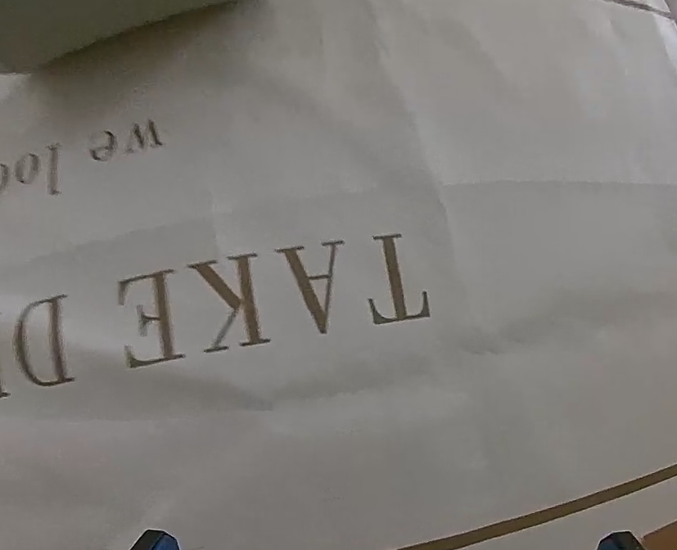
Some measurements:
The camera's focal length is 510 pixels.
Which of these is closer to the viewer: the spot at 112,385 or the spot at 634,144?
spot at 112,385
How far off is the spot at 665,401 from whoever took this picture in mm?
165
distance from camera to the spot at 480,269 in mm?
166
camera to the spot at 453,168 distance pls
In mm, please.
173
If I'm looking through this camera, how far away is the spot at 503,218 in mm?
171
Has the spot at 511,51 got more than 300 mm of space between it and the camera? True or false?
false
